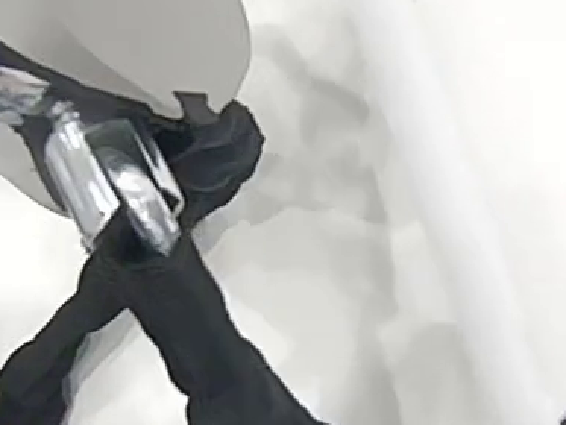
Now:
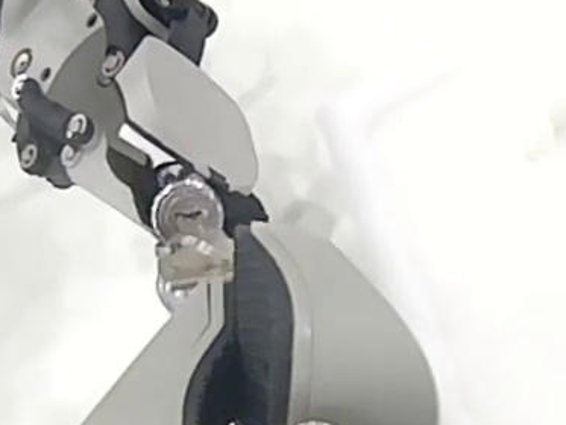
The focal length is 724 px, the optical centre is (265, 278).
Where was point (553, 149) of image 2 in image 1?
out of view
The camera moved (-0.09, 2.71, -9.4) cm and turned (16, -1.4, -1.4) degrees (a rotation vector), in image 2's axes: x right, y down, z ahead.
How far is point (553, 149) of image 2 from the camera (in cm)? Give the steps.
Match in image 1: out of view, so can't triangulate
Estimated depth ≈ 28.8 cm
